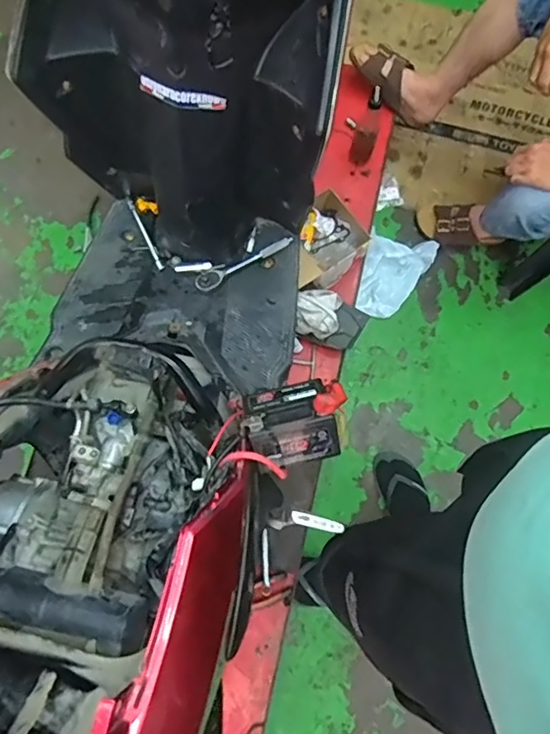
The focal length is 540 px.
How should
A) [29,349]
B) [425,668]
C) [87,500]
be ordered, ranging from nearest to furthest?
[425,668] → [87,500] → [29,349]

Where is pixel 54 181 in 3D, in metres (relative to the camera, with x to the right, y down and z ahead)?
(-0.608, -0.512, 1.479)

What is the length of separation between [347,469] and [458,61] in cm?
95.2

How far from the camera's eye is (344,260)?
1.17 meters

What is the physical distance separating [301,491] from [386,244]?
64.8 centimetres

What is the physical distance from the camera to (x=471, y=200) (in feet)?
4.75

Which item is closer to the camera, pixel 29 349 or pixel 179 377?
pixel 179 377

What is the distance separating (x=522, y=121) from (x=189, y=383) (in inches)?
53.54

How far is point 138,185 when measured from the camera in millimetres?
998

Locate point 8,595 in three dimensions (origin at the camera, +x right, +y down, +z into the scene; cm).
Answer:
(-29.7, 25.5, 59.8)

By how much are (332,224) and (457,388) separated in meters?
0.52

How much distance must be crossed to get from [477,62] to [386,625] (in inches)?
45.45

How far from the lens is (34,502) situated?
2.457 feet

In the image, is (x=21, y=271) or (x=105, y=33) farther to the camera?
(x=21, y=271)

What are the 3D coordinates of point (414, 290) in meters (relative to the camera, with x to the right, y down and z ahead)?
(0.362, -0.197, 1.384)

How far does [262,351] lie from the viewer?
2.988ft

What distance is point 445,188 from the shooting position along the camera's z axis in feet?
4.79

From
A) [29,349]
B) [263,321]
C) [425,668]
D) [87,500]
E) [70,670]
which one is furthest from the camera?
[29,349]

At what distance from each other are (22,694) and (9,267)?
1225mm

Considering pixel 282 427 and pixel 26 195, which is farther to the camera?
pixel 26 195

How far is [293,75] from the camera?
0.68 metres

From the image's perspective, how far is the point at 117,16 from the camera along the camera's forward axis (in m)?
0.66

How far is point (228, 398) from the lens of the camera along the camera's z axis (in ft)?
2.75
